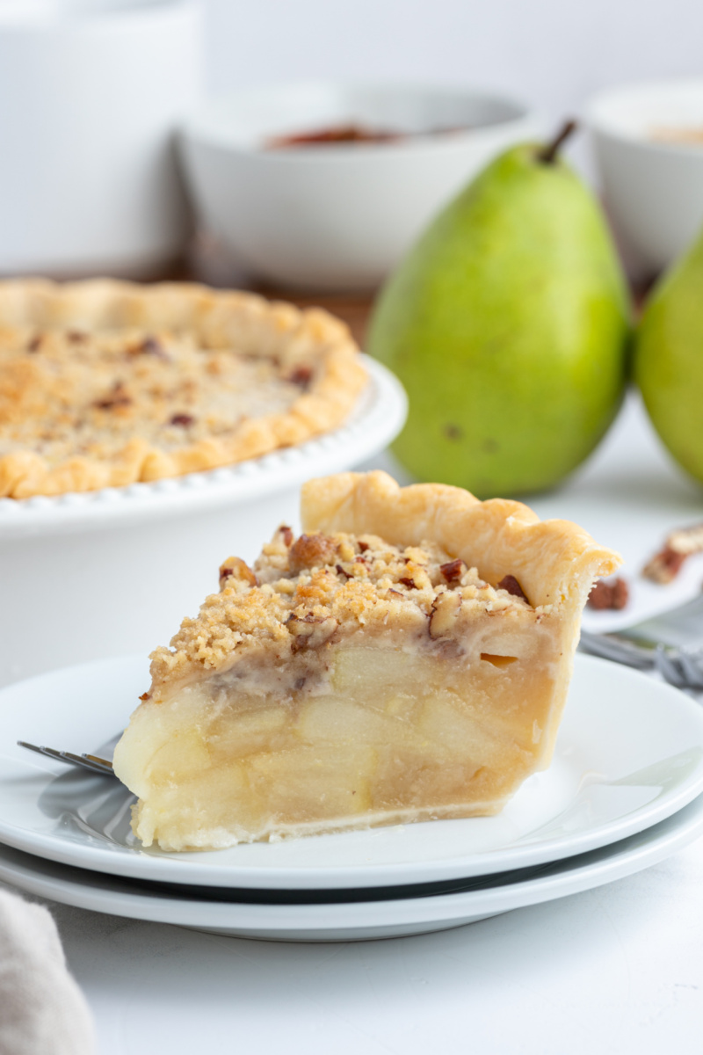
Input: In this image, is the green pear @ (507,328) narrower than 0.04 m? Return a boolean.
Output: False
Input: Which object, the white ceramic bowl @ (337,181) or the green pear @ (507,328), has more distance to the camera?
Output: I'd go with the white ceramic bowl.
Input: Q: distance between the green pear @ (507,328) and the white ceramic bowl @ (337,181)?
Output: 0.180 m or so.
